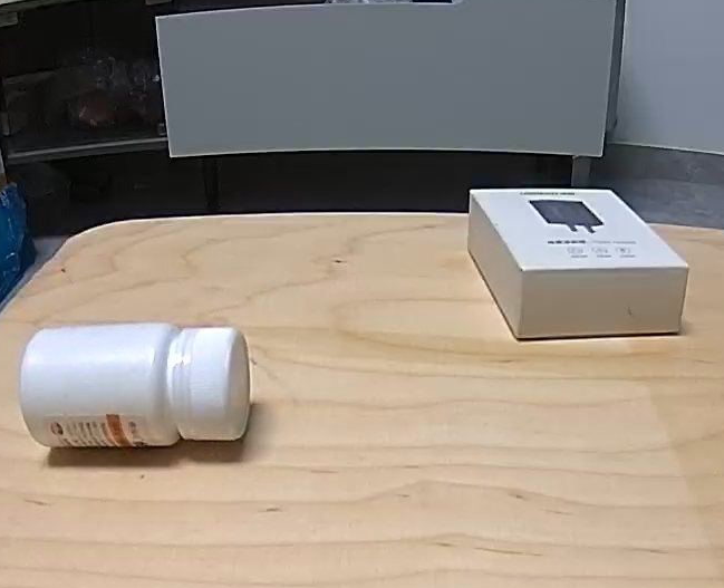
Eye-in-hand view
i need the depth for the spot at [114, 15]
Give it in millimetres.
1188
From the camera's point of view, which is nearer: the spot at [656, 214] or the spot at [508, 138]?
spot at [508, 138]
How much is the distance from the spot at [114, 15] to the spot at [377, 431] (millimetres)?
1140
Camera-to-spot at [61, 210] range (millimetres)?
1424
How much distance lies between the spot at [656, 214] and the spot at [39, 577], point to point (millimetres)?
1392
Determine whether the spot at [229, 315] is positioned at a distance of less than 150 mm from the camera. Return a boolean.
False
